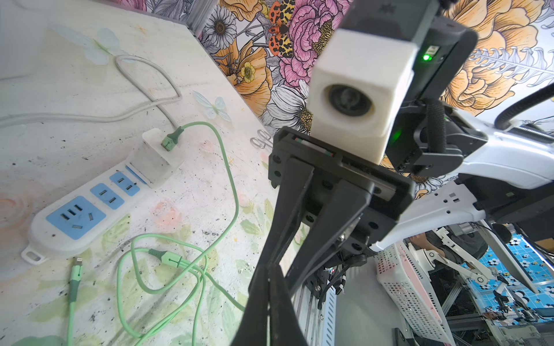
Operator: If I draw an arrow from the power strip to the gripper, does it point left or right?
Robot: right
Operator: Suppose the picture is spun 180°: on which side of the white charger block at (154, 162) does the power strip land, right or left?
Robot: right
